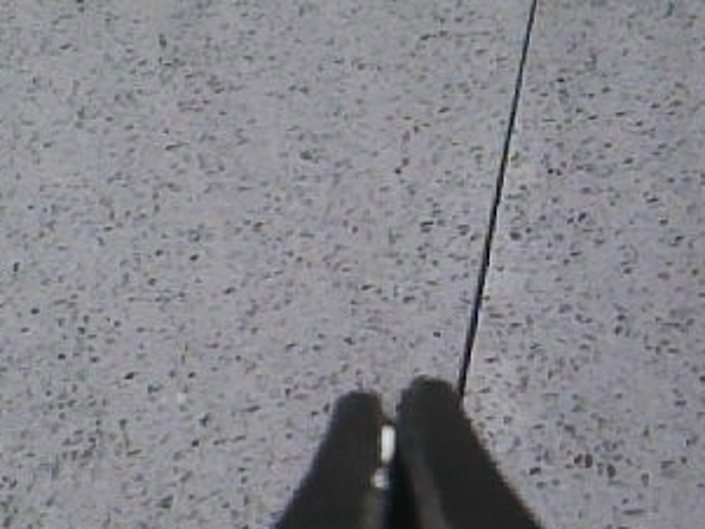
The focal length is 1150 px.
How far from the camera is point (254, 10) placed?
383 mm

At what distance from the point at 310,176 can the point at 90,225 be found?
64 mm

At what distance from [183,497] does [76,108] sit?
147 mm

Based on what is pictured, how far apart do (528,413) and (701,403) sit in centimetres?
3.9

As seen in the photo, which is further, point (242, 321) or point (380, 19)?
point (380, 19)

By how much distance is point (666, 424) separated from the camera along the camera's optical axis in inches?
10.26

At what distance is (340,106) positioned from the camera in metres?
0.346

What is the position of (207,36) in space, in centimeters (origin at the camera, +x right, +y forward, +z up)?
(-4.8, 37.8, 7.5)

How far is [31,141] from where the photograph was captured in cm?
35.7

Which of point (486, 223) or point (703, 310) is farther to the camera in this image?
point (486, 223)

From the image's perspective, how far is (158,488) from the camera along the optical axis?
0.894ft

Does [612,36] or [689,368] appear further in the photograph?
[612,36]

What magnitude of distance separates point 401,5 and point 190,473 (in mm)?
173

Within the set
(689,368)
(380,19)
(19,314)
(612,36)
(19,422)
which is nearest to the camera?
(689,368)

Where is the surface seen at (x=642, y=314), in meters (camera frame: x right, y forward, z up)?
(0.070, 0.280, -0.012)

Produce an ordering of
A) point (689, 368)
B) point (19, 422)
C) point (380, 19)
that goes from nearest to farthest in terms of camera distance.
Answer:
point (689, 368)
point (19, 422)
point (380, 19)

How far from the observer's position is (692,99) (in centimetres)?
32.3

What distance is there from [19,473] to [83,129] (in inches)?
4.66

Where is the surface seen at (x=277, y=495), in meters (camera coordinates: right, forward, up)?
(-0.017, 0.266, -0.051)

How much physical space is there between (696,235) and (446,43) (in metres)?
0.106

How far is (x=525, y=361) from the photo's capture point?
27.7 cm

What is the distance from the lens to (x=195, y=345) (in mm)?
297

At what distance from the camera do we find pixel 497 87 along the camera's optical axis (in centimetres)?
34.0
